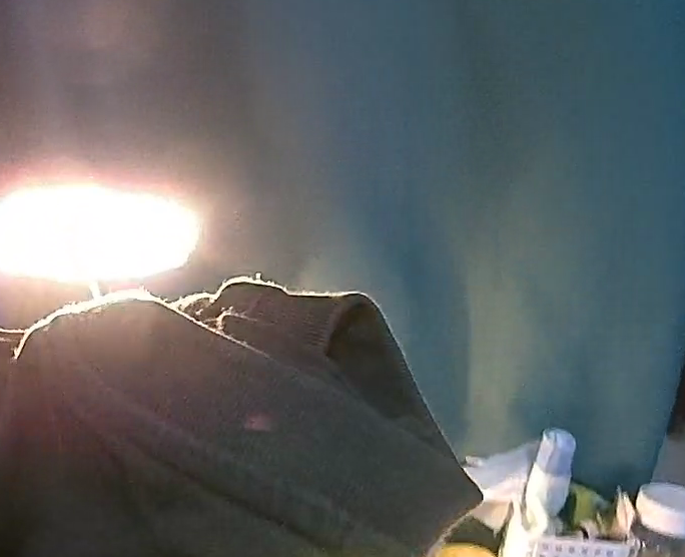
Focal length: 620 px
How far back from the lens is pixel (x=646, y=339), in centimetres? 43.8cm
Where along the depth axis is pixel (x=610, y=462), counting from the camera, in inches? 18.5in
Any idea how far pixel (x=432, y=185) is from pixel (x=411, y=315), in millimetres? 106mm
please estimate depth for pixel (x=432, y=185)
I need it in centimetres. 47.7cm
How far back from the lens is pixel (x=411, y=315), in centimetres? 50.4cm
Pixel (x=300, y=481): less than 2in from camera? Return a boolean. False
